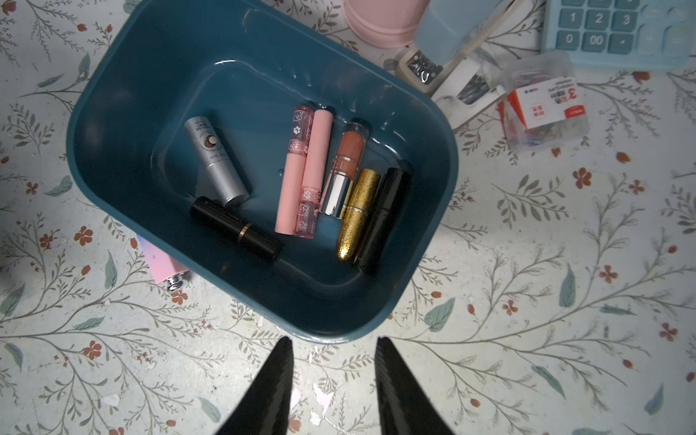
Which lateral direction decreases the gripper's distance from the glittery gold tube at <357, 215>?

Right.

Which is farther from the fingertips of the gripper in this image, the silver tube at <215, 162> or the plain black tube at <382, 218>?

The silver tube.

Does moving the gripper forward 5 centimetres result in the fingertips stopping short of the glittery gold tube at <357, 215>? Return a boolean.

True

